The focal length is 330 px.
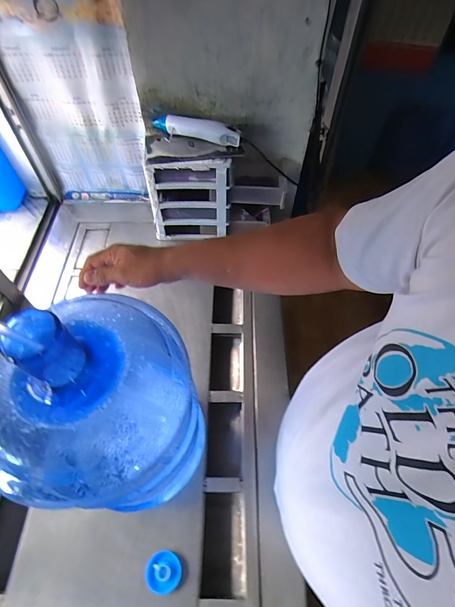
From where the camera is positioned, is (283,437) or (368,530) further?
(283,437)

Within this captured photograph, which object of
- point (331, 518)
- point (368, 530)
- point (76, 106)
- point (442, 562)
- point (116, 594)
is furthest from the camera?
point (76, 106)

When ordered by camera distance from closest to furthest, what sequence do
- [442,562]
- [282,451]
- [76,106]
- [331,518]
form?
[442,562], [331,518], [282,451], [76,106]

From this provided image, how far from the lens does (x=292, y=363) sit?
4.452 feet

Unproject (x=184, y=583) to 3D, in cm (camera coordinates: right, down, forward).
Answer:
(-7.4, 47.8, 57.1)

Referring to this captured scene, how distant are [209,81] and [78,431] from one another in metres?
0.77

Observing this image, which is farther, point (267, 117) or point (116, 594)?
point (267, 117)

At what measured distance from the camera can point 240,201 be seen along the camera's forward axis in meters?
0.88

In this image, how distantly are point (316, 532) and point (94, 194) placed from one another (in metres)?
1.09

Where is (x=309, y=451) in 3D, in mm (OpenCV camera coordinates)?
(80, 144, 326)

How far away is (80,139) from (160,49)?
0.34 m

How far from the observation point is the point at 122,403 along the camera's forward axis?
1.243ft

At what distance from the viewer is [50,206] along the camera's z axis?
1.08 meters

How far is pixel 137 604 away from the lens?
552 mm

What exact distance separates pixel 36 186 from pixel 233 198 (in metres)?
0.65

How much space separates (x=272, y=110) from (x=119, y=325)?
0.69 meters

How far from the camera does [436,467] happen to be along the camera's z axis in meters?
0.20

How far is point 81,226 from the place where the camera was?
1031 mm

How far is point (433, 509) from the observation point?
0.697ft

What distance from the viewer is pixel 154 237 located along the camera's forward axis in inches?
39.54

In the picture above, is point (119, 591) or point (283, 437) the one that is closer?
point (283, 437)

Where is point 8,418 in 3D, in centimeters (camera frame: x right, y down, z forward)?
(-22.9, 11.9, 34.9)

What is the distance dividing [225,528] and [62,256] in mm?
807
